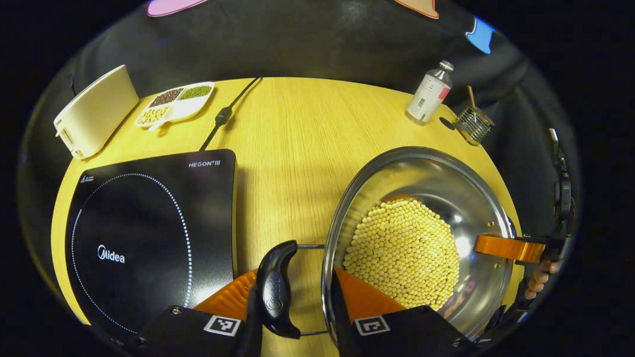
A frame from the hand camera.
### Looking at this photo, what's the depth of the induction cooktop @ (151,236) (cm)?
Along the camera's viewing axis, the induction cooktop @ (151,236) is 11.1 cm out.

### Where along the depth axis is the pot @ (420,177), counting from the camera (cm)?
From the lens, the pot @ (420,177) is about 19.2 cm away.

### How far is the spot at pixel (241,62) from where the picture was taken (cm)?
The spot at pixel (241,62) is at a depth of 32.6 cm.

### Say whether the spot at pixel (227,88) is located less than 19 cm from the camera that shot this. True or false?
false

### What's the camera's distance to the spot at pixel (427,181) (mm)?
The estimated depth of the spot at pixel (427,181) from the camera is 196 mm.

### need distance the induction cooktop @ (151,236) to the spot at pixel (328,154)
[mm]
The spot at pixel (328,154) lies at a distance from the induction cooktop @ (151,236) of about 239 mm.

